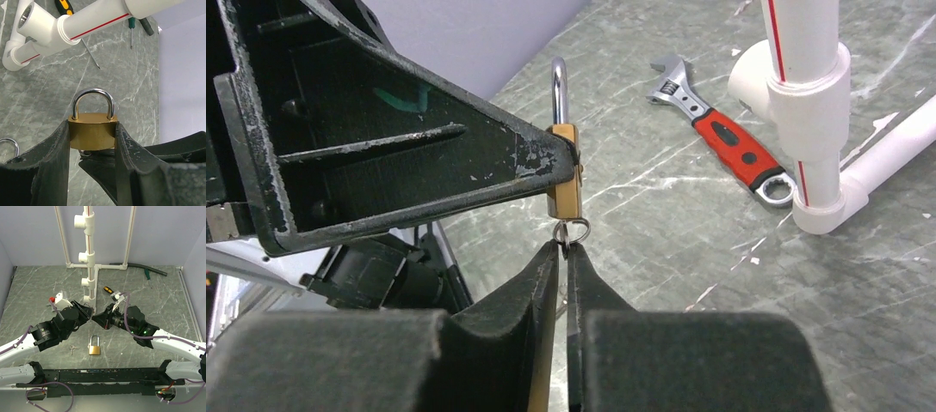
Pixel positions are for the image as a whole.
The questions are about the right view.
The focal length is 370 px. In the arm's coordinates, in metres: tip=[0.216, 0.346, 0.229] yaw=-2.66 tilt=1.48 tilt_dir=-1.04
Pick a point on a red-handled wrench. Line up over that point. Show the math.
Red-handled wrench: at (731, 146)
Where the gripper would land: (563, 251)
Offset right in the picture ~ 0.066 m
Offset up in the picture ~ 0.183 m
Picture right, in the arm's axes = (cos(yaw), sin(yaw)) = (cos(-2.66), sin(-2.66)) = (-0.886, -0.463)
Picture up, in the arm's axes = (-sin(yaw), cos(yaw)) = (0.463, -0.886)
Move = offset right * picture right + offset up * picture up = 0.066 * (-0.886, -0.463) + 0.183 * (0.463, -0.886) = (0.026, -0.193) m
Goal = tip + move = (0.216, 0.346) + (0.026, -0.193) = (0.242, 0.153) m
Distance to move = sqrt(0.026**2 + (-0.193)**2) = 0.195 m
Lined up before moving (within 0.02 m)? 0.195 >= 0.02, so no
